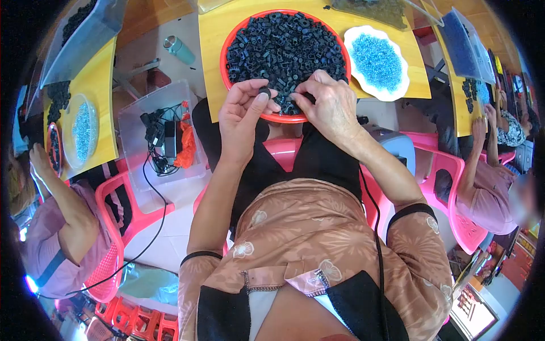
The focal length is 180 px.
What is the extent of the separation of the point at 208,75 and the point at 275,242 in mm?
322

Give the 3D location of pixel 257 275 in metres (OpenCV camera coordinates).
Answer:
(-0.024, 0.126, 0.190)

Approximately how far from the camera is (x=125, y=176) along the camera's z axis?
1.653 ft

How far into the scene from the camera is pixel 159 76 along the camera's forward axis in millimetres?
638

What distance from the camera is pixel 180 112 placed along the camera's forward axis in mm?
542

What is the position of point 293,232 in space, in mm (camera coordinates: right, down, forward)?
(26, 94, 265)

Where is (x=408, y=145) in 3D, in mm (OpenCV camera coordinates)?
(558, -119, 586)

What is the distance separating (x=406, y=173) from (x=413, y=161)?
1.524 ft

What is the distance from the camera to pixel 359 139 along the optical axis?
24.6cm

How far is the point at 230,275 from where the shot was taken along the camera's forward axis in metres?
0.205

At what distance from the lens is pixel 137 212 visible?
54.4cm

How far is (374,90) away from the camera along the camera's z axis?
0.988ft

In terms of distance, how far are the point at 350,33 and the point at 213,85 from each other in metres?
0.307

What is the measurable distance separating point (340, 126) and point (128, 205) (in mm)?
749

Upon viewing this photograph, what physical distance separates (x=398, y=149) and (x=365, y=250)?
55.9cm

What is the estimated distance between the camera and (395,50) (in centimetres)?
27.1

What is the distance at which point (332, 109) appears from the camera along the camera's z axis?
0.740 feet
